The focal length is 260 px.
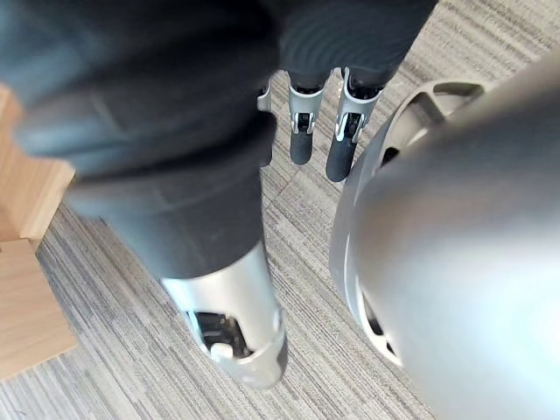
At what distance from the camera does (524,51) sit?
45.1 centimetres

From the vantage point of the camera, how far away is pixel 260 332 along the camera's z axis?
0.064m

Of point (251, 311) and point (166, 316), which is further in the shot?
point (166, 316)

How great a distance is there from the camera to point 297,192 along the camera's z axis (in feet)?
2.055

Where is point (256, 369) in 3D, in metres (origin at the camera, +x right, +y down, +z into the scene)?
(-0.004, 0.039, 0.069)

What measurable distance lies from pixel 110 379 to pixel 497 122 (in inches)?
49.83

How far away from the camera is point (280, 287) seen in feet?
2.170

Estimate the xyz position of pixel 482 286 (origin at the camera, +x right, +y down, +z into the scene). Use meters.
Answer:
(0.060, 0.019, 0.076)

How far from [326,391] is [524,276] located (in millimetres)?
691

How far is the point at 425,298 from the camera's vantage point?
0.306 feet

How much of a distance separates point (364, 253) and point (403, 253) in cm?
2.9

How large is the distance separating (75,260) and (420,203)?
121.5 centimetres

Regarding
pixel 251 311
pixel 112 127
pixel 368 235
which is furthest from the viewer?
pixel 368 235

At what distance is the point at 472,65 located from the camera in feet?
1.585

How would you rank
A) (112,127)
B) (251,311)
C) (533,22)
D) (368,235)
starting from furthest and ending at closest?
(533,22), (368,235), (251,311), (112,127)

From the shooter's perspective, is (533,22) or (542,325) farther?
(533,22)

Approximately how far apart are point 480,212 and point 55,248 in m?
1.339

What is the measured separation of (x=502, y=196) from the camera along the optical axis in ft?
0.234

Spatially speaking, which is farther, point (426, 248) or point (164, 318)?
point (164, 318)

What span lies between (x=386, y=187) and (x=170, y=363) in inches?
36.72

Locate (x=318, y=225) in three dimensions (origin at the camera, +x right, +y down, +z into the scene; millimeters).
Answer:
(105, 11, 612)

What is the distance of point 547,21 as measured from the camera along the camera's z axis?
430mm

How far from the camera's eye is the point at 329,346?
0.622 metres
